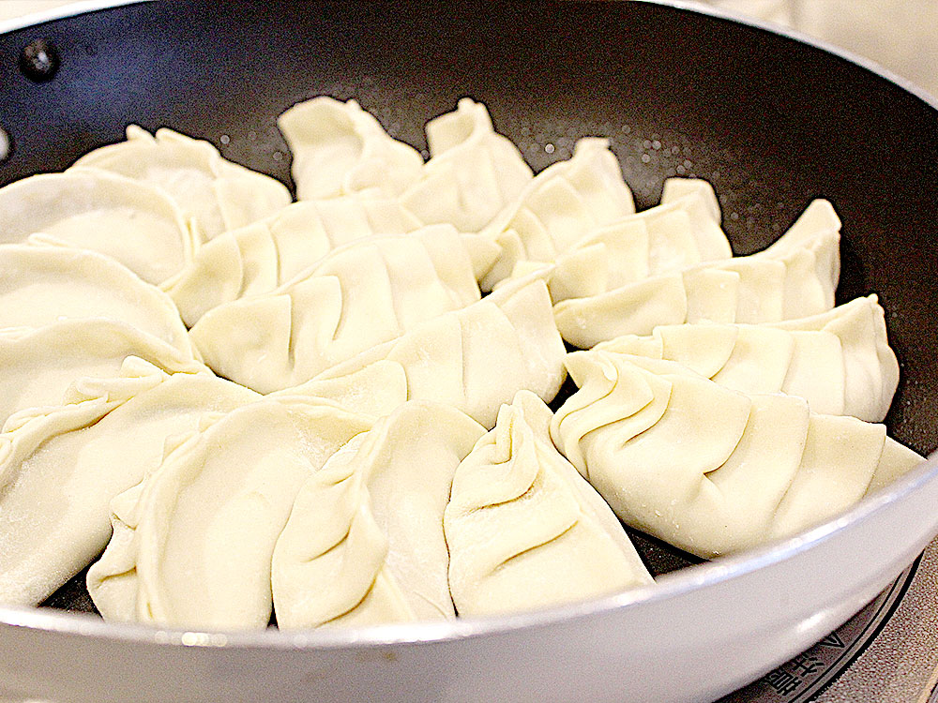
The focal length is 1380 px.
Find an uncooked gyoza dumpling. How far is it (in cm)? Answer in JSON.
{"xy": [714, 455], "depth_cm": 30.3}
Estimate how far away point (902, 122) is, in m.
0.374
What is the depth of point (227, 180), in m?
0.394
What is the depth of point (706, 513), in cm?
30.1
